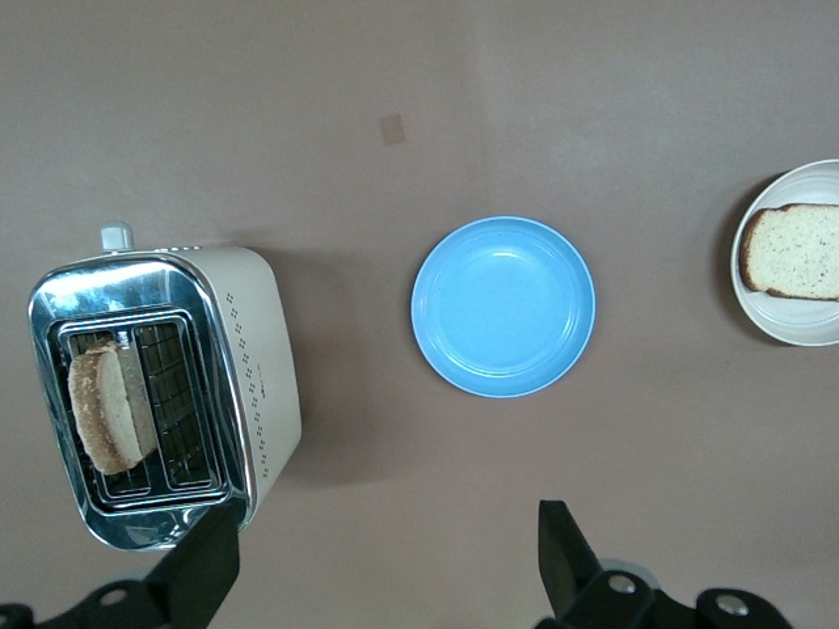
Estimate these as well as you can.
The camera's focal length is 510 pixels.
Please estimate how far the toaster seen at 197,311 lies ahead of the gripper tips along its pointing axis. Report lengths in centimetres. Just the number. 23.2
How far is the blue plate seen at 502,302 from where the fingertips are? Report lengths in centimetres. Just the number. 42.0
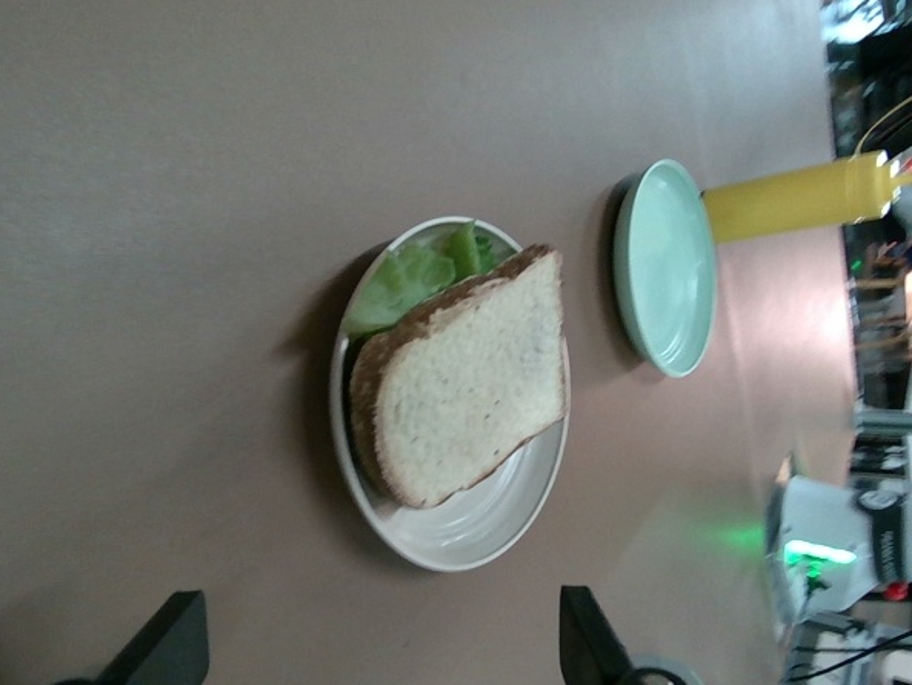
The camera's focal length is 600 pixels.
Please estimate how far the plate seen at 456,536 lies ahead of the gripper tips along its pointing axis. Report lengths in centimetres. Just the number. 18.3
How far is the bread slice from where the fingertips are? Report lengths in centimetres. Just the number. 15.1
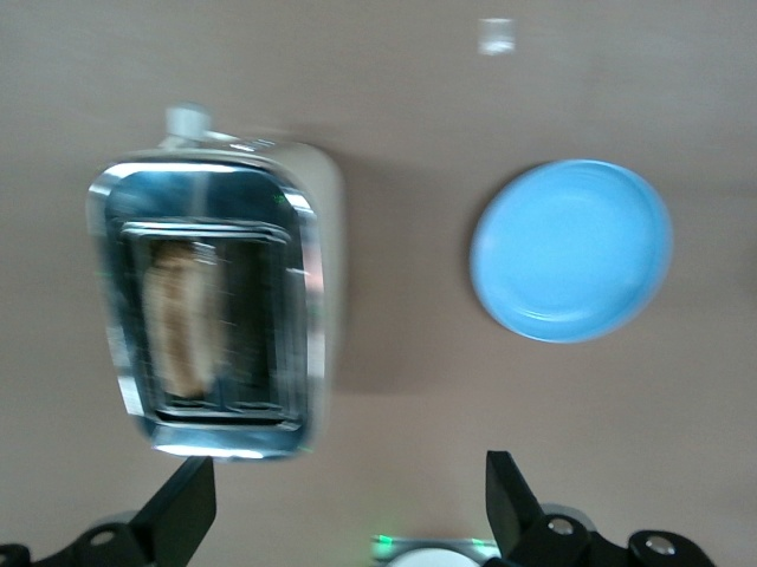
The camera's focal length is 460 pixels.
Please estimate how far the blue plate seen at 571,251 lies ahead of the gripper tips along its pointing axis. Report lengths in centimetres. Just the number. 33.4
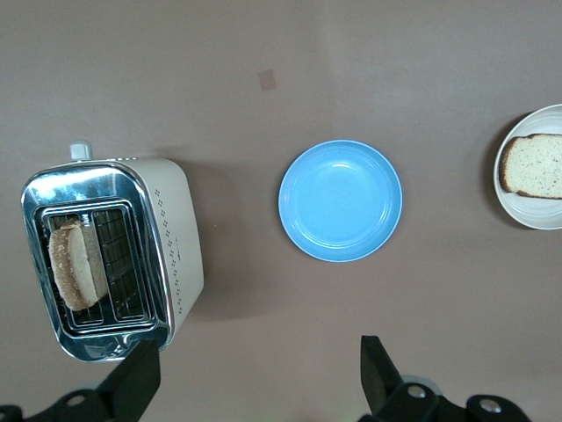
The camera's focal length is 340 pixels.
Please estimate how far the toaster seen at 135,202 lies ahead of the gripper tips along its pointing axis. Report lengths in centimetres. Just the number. 23.0
